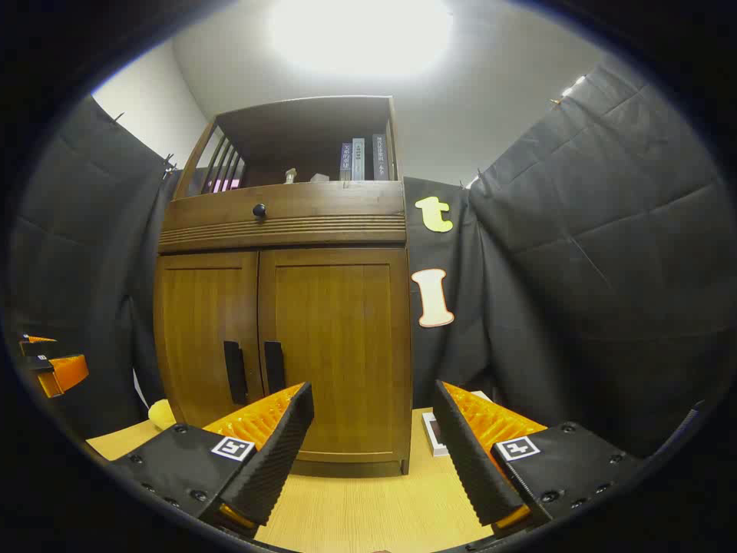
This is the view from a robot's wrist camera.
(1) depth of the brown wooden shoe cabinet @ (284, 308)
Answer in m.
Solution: Maybe 0.41 m.
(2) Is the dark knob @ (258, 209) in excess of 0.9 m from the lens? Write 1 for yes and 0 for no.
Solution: 0
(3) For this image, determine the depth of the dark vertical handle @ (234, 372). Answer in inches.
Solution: Approximately 14 in.
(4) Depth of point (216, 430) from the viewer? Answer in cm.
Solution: About 7 cm from the camera.
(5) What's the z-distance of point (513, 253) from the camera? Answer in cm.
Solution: That's 94 cm.
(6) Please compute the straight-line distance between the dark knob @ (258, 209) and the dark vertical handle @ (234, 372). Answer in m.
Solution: Approximately 0.34 m.
